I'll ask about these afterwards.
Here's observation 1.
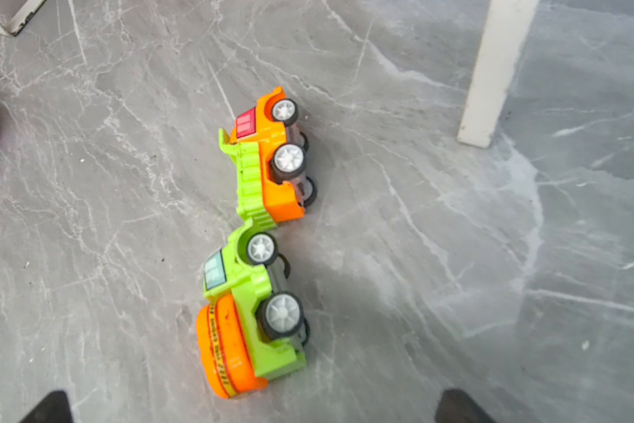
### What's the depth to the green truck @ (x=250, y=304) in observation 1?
It's roughly 14.9 cm from the lens.

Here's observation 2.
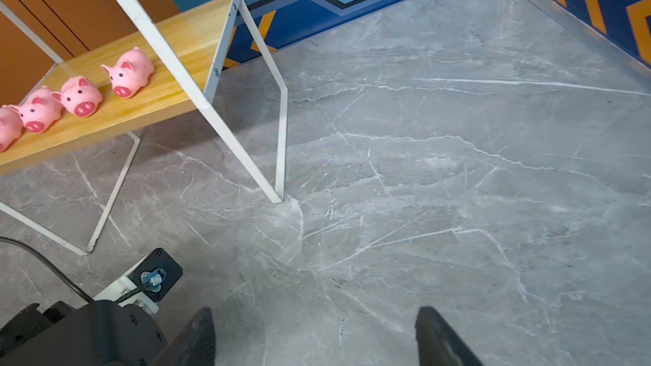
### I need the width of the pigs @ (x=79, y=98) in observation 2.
3.9 cm

